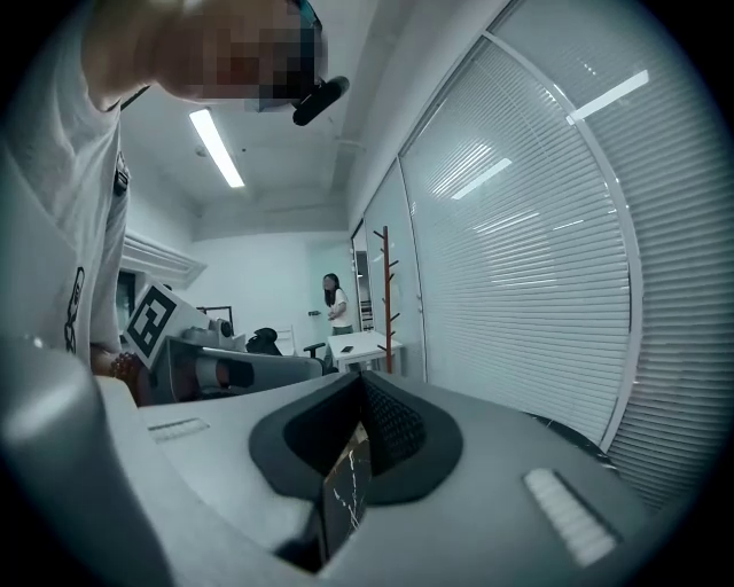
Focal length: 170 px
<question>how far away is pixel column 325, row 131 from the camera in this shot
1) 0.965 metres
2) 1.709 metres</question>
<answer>2)</answer>
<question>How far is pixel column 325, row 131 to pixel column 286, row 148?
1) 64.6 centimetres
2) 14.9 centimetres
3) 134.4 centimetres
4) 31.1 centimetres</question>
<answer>1)</answer>
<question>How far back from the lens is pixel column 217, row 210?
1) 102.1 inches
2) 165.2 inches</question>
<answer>1)</answer>
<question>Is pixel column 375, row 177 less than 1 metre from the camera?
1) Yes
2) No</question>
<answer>2)</answer>
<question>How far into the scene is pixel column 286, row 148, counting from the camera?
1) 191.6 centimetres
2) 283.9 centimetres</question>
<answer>1)</answer>
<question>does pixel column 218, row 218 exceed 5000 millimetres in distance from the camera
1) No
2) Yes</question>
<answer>1)</answer>
